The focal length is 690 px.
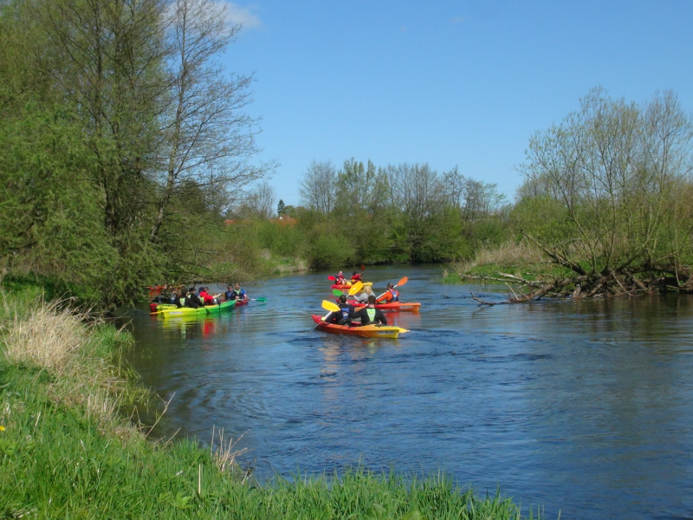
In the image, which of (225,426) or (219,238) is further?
(219,238)

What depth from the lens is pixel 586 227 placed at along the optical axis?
21.6m

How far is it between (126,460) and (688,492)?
476 cm

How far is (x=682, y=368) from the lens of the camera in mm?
10961

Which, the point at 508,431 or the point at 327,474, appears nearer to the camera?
the point at 327,474

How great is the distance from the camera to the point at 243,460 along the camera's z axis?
7105 mm

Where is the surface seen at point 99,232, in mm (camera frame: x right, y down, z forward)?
(-5772, -637, 16062)

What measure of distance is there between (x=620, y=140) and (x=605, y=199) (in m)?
1.82

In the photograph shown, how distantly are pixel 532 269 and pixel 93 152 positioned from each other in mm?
16671

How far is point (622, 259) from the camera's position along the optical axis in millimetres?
22062

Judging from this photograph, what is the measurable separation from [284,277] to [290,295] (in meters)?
14.8

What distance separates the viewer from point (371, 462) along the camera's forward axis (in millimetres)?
7004

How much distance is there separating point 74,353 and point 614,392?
769 cm

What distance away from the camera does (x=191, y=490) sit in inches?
180

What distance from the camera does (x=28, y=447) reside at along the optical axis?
4.86 meters

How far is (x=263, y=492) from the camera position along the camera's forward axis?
16.3 feet

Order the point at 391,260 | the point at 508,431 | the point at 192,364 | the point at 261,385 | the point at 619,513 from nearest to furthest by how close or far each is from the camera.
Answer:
the point at 619,513, the point at 508,431, the point at 261,385, the point at 192,364, the point at 391,260

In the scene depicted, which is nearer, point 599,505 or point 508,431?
point 599,505

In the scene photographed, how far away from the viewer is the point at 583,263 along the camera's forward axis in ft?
79.7

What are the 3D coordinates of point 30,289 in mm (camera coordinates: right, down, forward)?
(-7316, 672, 15945)

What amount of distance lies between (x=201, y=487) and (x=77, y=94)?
15.6m

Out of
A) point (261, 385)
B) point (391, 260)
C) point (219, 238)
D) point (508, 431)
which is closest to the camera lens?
point (508, 431)

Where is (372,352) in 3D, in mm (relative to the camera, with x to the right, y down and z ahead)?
(529, 1911, 14258)
